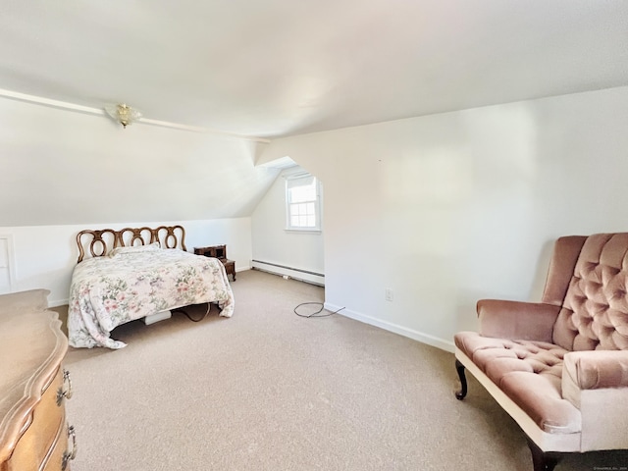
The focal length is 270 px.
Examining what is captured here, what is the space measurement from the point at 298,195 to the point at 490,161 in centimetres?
310

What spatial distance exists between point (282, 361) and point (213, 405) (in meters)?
0.64

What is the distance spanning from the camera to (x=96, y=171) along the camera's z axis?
3102 millimetres

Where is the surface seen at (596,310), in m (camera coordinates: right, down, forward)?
(1.59, 0.42, 1.52)

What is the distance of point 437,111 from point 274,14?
1619 mm

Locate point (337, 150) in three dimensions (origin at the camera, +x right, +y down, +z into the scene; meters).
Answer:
(0.26, -0.95, 3.03)

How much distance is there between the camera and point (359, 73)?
1.65 metres

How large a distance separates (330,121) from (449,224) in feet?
4.84

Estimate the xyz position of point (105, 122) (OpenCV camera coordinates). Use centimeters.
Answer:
(-205, -111, 266)

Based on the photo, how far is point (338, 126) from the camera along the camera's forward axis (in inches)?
112

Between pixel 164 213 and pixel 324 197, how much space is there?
2.74 meters

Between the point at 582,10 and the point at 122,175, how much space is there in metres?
4.08

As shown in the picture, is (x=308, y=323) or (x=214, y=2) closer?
(x=214, y=2)

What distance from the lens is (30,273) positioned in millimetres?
3467

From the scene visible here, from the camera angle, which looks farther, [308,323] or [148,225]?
[148,225]

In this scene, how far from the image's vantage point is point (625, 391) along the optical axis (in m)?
1.08

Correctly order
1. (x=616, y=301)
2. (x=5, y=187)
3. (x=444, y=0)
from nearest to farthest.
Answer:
1. (x=444, y=0)
2. (x=616, y=301)
3. (x=5, y=187)

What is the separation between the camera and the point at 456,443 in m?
1.45

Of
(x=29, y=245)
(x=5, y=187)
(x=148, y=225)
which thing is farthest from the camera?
(x=148, y=225)

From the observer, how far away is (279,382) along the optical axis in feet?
6.56

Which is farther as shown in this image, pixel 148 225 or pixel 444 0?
pixel 148 225

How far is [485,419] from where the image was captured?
160 centimetres

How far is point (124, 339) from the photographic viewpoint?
2.73m
